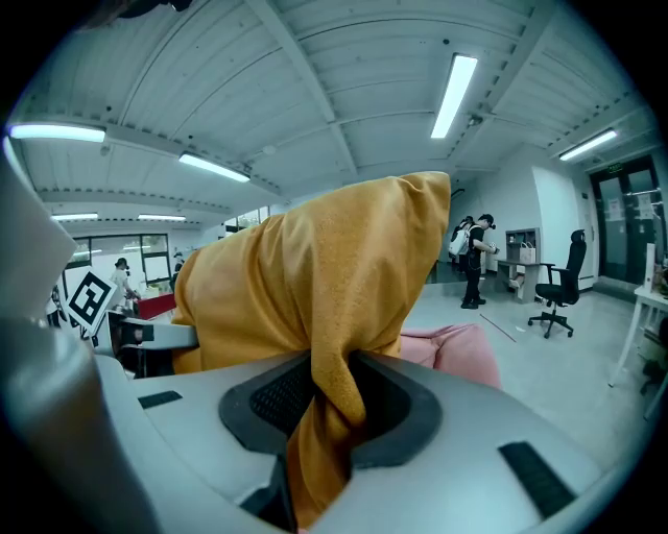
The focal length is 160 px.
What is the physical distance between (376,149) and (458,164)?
1.789 metres

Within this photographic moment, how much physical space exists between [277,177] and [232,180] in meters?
0.940

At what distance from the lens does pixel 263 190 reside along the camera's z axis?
10.043 ft

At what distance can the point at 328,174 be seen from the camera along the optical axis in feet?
10.332

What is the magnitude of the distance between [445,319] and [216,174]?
4.656m

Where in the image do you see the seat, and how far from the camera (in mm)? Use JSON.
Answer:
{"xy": [454, 349], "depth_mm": 291}

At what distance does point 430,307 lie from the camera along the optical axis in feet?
8.463

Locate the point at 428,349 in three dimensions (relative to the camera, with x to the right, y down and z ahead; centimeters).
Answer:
(23.5, 19.4, 33.2)

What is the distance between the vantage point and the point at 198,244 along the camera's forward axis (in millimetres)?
4433

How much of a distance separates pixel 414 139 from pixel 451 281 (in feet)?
9.557

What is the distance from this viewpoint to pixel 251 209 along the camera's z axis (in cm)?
382.5

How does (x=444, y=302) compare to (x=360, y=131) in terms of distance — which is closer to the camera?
(x=360, y=131)

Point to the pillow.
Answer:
(313, 271)

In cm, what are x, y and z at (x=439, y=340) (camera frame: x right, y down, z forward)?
(26.6, 17.3, 33.2)

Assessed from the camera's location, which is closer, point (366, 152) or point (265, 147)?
point (265, 147)

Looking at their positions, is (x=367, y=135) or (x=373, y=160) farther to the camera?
(x=373, y=160)

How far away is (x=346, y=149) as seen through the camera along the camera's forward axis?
2.071 m

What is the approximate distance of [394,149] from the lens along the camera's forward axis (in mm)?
2312

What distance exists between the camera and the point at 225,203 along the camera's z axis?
11.832 feet
